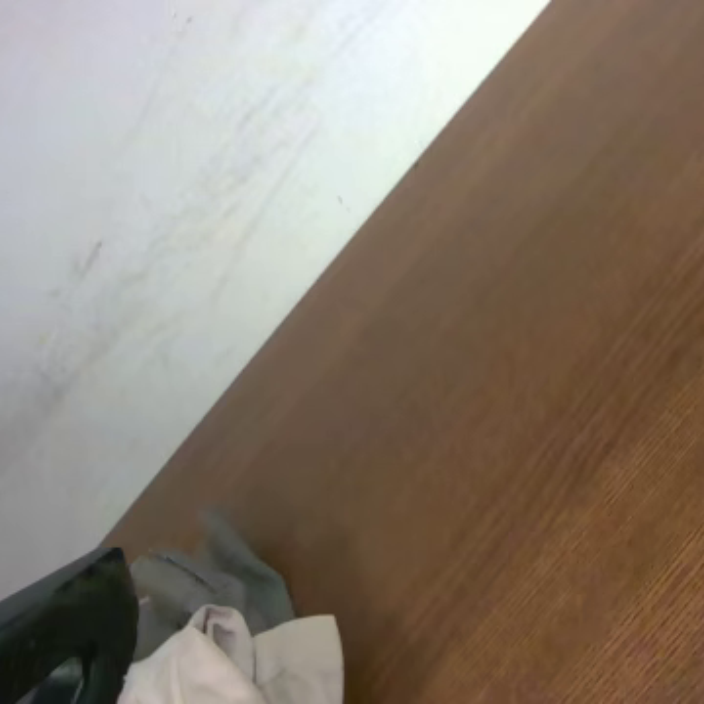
[request] How does the arm need to move the fingertips, in the gripper frame, to reach the cloth @ column 218, row 665 (mm)?
[reply] Go 98 mm to the left, 168 mm down and 113 mm forward.
